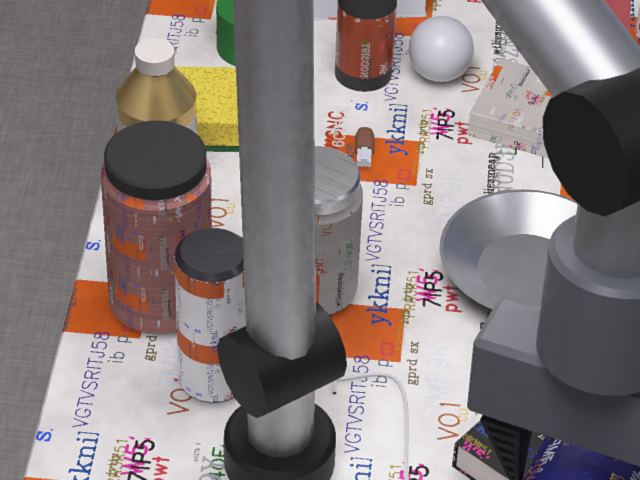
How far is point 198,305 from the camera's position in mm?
1366

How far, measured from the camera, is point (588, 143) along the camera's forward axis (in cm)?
87.9

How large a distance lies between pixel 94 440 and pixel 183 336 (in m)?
0.100

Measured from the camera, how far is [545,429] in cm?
100.4

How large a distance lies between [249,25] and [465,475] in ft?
1.397

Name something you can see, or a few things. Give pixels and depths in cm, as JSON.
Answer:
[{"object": "ball", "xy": [441, 48], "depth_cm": 167.3}]

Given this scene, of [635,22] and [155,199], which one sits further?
[635,22]

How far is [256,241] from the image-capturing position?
1.229 meters

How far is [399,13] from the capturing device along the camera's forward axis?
1.776 metres

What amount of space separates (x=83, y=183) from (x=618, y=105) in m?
1.755

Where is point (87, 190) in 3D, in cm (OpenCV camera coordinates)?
(-30.2, -6.4, 255.4)

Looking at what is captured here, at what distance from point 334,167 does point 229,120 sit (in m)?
0.195

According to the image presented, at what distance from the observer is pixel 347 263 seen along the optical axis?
1.473 metres

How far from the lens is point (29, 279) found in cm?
243.5

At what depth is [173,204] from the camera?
1394 mm

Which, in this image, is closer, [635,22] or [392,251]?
[392,251]

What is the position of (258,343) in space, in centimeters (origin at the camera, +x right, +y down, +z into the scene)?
(-4.0, 6.8, 129.0)

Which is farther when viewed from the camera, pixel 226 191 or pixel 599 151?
pixel 226 191
